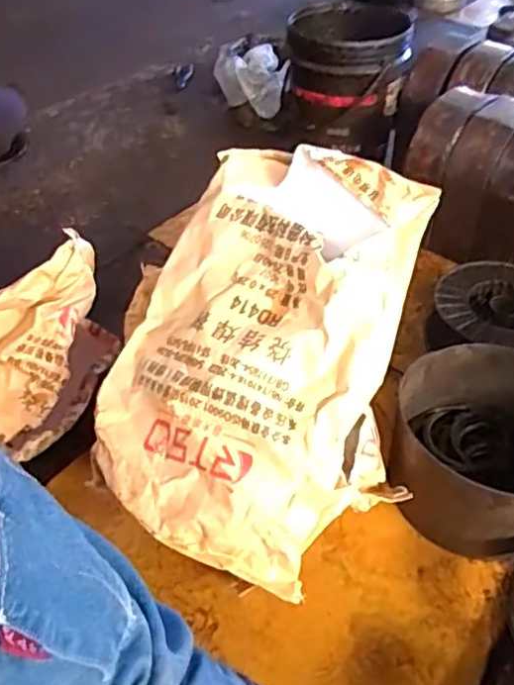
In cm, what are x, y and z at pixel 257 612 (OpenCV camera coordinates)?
(-0.1, 35.5, 85.8)

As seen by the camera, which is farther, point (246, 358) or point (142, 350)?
point (142, 350)

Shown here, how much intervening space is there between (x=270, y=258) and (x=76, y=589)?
2.053 feet

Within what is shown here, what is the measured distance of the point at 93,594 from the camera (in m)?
0.272

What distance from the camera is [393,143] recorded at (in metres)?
1.510

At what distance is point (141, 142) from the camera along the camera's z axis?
165.3 cm

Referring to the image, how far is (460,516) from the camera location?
0.827 meters

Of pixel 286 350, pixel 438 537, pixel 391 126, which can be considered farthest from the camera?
pixel 391 126

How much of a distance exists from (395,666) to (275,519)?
236 millimetres

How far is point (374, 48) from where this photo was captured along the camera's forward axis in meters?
1.268

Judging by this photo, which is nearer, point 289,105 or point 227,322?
point 227,322

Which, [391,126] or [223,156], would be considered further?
[391,126]

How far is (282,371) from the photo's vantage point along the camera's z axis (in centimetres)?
79.7

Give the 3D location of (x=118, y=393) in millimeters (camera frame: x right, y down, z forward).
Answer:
(-189, 69, 869)

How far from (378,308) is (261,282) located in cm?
15.4

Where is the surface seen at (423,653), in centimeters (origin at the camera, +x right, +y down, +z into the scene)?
(20.3, 38.2, 80.8)

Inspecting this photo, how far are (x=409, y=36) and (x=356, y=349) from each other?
0.835 m

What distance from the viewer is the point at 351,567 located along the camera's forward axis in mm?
886

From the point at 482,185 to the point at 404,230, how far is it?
1.349ft

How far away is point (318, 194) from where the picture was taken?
93.7cm

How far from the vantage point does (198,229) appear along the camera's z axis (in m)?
0.918

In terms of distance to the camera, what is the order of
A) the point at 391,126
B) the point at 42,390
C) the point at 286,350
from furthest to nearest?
the point at 391,126, the point at 42,390, the point at 286,350

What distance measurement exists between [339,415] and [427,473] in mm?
152
